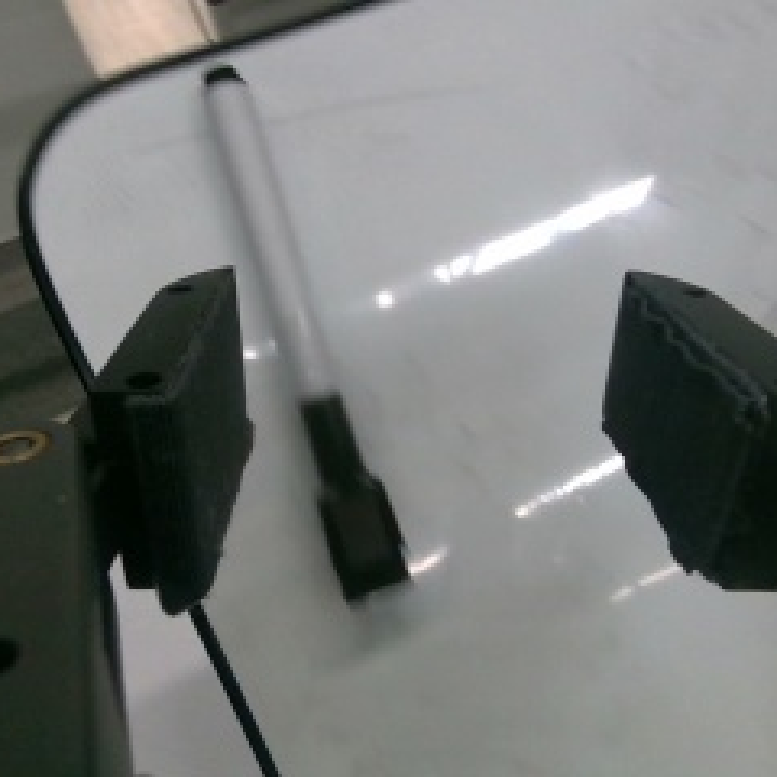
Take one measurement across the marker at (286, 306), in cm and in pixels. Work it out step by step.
Physical size: about 12.4 cm
Endpoints: (209, 73), (380, 586)
Size in the image = sqrt((380 - 209)^2 + (586 - 73)^2) = 541 px
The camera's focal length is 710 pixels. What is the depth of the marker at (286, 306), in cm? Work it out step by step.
Depth = focal length * physical size / size in the image = 710 * 12.4 / 541 = 16.3 cm
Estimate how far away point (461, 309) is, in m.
0.169
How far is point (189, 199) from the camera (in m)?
0.159
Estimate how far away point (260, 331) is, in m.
0.161
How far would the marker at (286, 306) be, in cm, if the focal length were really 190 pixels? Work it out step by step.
Depth = focal length * physical size / size in the image = 190 * 12.4 / 541 = 4.4 cm
